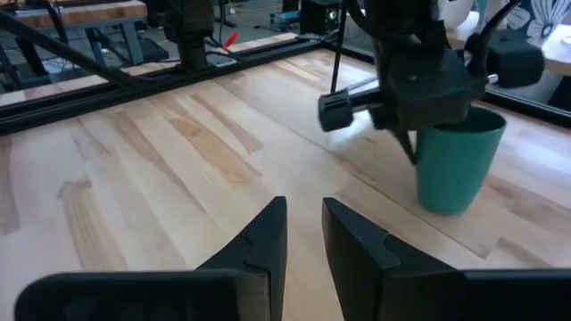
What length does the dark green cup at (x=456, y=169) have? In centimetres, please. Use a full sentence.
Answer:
In the real world, the longest dimension of the dark green cup at (x=456, y=169) is about 11.4 cm.
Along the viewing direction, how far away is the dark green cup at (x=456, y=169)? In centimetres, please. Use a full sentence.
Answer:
Along the camera's viewing axis, the dark green cup at (x=456, y=169) is 27.5 cm out.
